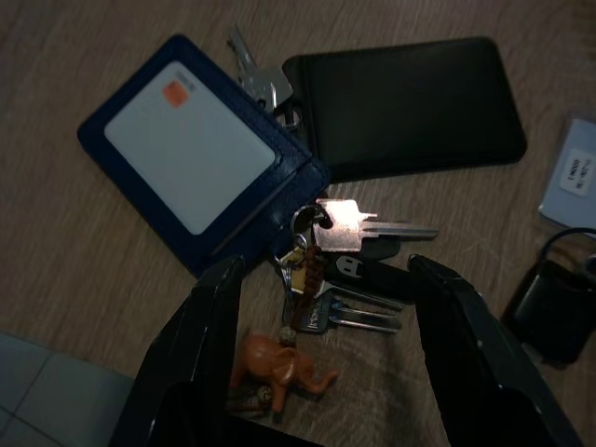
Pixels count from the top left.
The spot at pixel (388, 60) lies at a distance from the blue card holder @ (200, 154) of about 102 millimeters.
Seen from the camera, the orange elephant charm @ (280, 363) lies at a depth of 142 millimeters.
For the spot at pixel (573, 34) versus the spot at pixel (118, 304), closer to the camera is the spot at pixel (118, 304).
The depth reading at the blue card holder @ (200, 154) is 167 millimeters.
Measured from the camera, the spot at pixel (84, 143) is 175 millimeters away.
